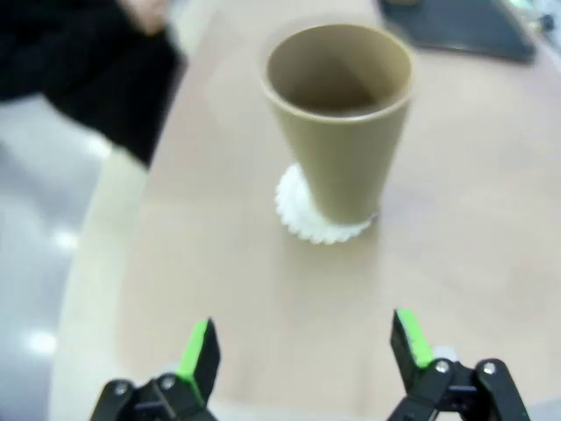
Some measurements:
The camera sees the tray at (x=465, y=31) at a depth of 374 millimetres.
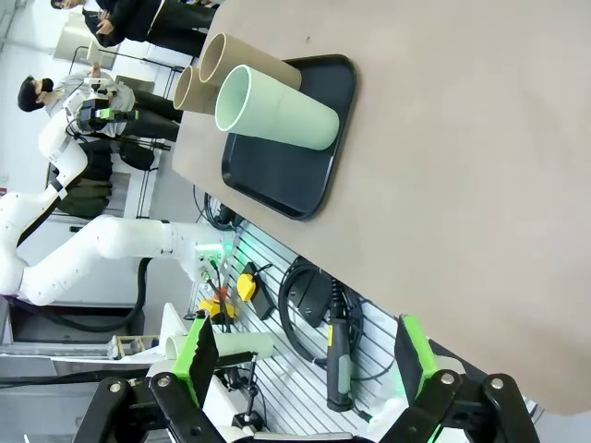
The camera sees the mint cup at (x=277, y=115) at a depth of 391 millimetres.
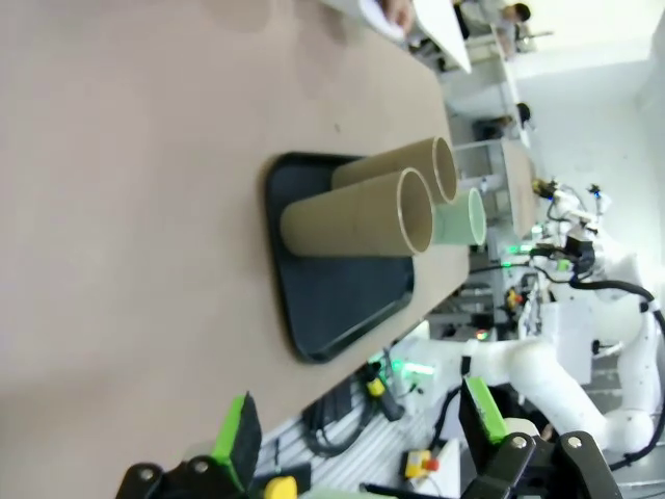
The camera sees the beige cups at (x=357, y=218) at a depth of 359 millimetres.
